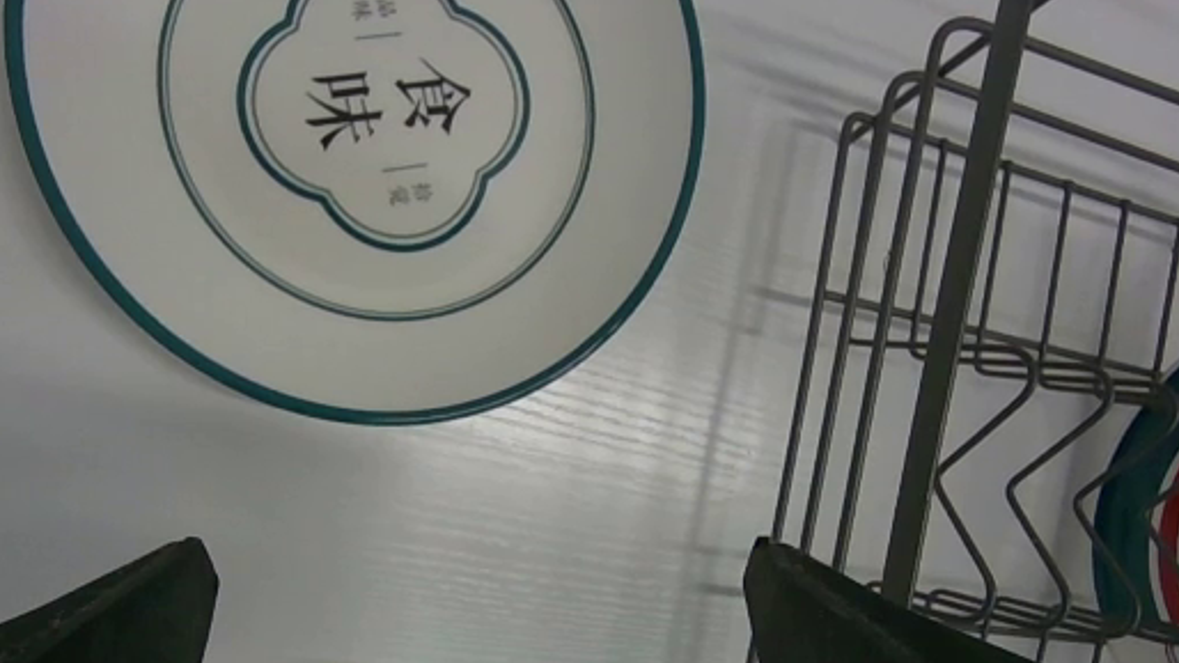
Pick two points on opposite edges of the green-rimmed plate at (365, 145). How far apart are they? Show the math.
True size ~ 19.5 cm
Edges: (30, 158), (698, 158)
Size in pixels = 698 - 30 = 668 px
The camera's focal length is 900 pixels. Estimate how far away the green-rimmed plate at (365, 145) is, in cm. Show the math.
Depth = focal length * true size / size in pixels = 900 * 19.5 / 668 = 26.3 cm
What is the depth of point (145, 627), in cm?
12.1
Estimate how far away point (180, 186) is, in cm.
25.7
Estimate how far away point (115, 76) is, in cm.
25.0
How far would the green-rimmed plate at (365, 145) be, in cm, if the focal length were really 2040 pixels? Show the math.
Depth = focal length * true size / size in pixels = 2040 * 19.5 / 668 = 59.6 cm
